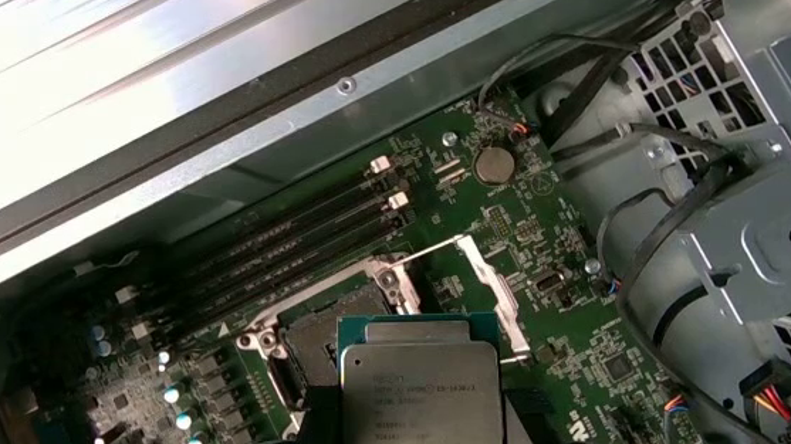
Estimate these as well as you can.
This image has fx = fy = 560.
**Question:** distance from camera to the coin battery at 494,162? Roughly is fine.
**Answer:** I'd say 30 cm.

**Question:** width of the coin battery at 494,162? Roughly is fine.
**Answer:** About 2 cm across.

